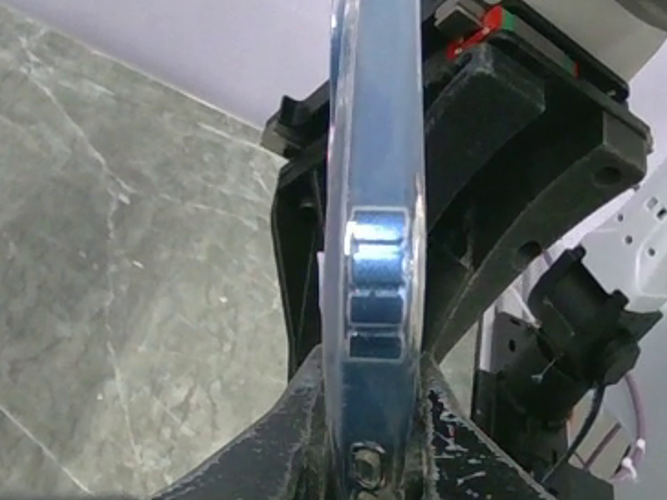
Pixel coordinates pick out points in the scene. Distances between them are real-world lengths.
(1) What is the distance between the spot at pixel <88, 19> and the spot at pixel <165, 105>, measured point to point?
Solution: 15.2 cm.
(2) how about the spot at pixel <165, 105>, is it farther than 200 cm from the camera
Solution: No.
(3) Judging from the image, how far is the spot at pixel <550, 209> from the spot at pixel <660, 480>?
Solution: 51.7 cm.
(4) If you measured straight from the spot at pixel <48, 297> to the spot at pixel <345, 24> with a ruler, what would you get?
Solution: 47.7 cm.
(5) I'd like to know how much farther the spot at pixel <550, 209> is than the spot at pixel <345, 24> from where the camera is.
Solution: 10.5 cm.
